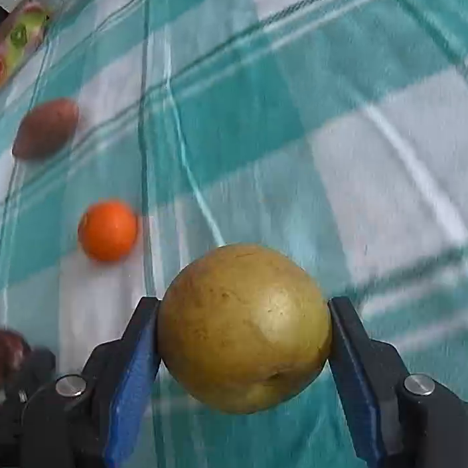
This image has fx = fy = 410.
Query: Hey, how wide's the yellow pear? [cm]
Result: 4.5cm
